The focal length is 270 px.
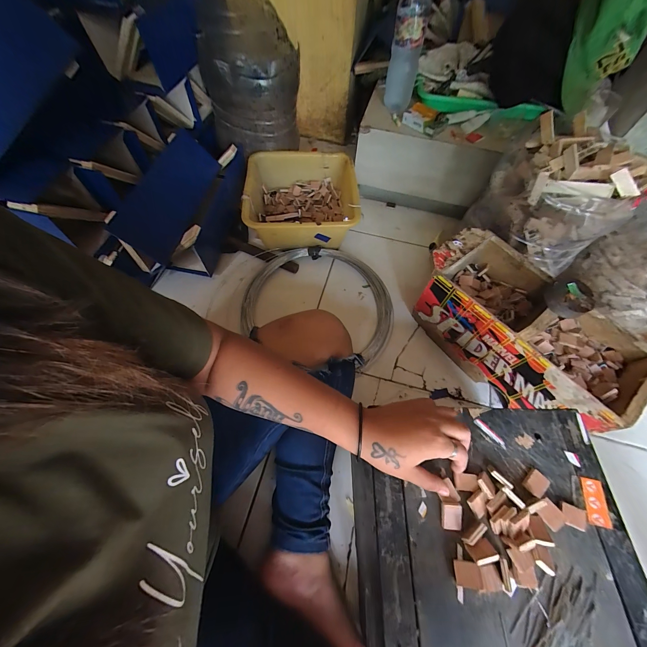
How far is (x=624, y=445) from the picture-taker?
547 mm

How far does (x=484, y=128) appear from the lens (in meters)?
0.662

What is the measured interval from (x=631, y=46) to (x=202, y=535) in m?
1.069

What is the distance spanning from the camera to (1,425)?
0.419ft

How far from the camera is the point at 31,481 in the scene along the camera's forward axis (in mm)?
140

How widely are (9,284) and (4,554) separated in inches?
5.01

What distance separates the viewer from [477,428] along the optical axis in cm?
34.1

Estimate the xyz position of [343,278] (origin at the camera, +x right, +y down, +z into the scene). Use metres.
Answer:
(0.051, -0.115, 0.703)

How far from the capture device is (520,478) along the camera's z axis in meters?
0.317

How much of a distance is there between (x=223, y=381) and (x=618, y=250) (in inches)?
29.32

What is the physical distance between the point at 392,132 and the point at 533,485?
710 mm

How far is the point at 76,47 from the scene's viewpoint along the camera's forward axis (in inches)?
16.97

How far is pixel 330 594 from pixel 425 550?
198mm

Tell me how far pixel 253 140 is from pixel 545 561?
921 mm

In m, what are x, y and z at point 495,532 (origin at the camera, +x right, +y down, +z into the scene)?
(0.182, 0.221, 0.288)

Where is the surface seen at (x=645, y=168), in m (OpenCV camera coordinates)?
(0.522, -0.251, 0.442)

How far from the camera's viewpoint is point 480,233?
0.540 meters

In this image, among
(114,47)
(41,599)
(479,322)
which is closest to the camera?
(41,599)

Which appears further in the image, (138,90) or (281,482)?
(138,90)

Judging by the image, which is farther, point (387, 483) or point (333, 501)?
point (333, 501)

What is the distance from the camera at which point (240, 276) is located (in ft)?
2.241

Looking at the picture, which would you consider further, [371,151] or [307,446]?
[371,151]

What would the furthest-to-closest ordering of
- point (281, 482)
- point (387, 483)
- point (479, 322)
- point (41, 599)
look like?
1. point (479, 322)
2. point (281, 482)
3. point (387, 483)
4. point (41, 599)
